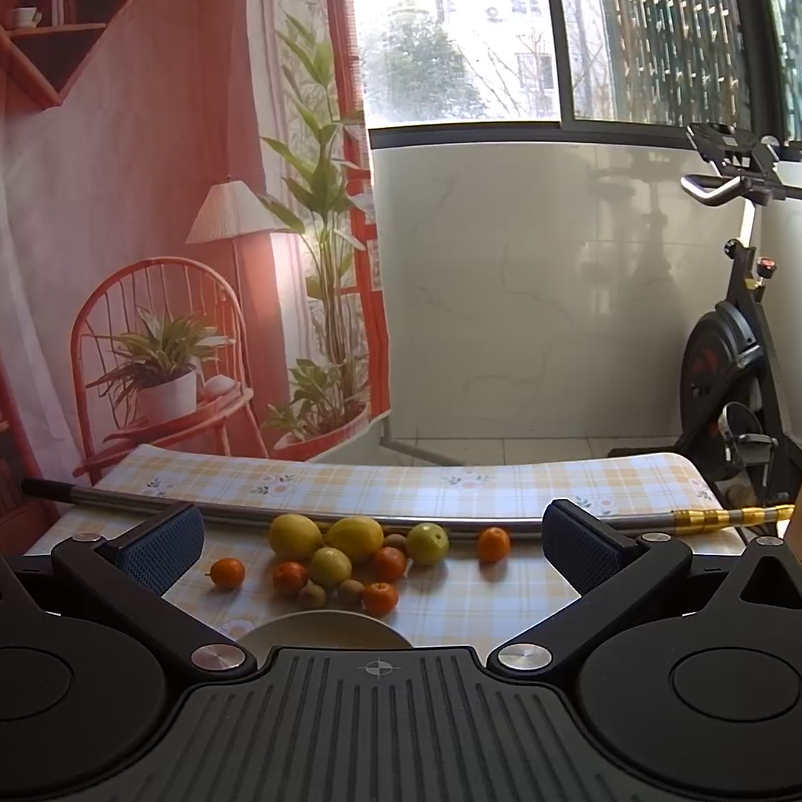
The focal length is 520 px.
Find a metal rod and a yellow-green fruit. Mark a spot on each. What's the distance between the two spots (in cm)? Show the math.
Metal rod: at (327, 516), depth ≈ 61.4 cm
Yellow-green fruit: at (428, 542), depth ≈ 54.3 cm
Gap across the image ≈ 11.6 cm
Depth gap = 61.4 - 54.3 = 7.1 cm
Straight-line distance = √(gap across the image² + depth gap²) = √(11.6² + 7.1²) = 13.6 cm
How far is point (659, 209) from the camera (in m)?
1.382
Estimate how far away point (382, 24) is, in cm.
139.4
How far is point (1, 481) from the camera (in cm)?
74.4
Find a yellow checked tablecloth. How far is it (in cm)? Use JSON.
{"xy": [467, 593], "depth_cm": 50.8}
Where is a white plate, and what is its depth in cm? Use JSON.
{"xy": [327, 628], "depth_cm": 46.0}
